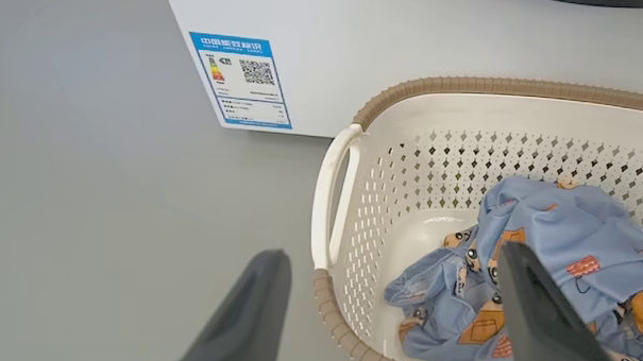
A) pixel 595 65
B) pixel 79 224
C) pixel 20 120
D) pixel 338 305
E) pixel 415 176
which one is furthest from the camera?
pixel 20 120

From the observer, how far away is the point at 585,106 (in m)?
0.351

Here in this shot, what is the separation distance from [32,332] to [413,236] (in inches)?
11.82

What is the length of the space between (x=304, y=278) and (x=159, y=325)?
0.112 meters

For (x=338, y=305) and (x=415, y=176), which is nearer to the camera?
(x=338, y=305)

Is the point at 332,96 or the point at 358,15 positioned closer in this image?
the point at 358,15

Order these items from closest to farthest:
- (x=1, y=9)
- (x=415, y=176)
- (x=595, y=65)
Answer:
(x=595, y=65)
(x=415, y=176)
(x=1, y=9)

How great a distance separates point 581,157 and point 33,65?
0.556 metres

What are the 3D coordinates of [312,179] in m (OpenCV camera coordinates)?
(-0.006, 0.000, 0.481)

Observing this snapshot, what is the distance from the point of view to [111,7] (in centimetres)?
64.2

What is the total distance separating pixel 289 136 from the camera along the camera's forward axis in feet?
1.672

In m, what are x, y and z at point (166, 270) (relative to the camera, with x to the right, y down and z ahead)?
(-0.122, 0.072, 0.451)

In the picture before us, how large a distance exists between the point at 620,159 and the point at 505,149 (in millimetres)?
87

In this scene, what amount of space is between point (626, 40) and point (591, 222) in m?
0.130

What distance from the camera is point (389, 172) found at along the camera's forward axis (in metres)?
0.396

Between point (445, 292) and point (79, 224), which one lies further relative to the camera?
point (79, 224)

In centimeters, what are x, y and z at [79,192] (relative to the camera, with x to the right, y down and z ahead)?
(-21.0, 1.1, 50.4)

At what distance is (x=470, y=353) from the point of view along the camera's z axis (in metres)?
0.341

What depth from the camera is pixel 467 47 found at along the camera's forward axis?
0.359m

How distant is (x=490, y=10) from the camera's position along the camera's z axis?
33.0 cm

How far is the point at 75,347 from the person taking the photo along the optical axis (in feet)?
1.397

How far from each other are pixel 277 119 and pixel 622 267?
30.1cm

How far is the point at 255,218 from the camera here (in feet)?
1.531
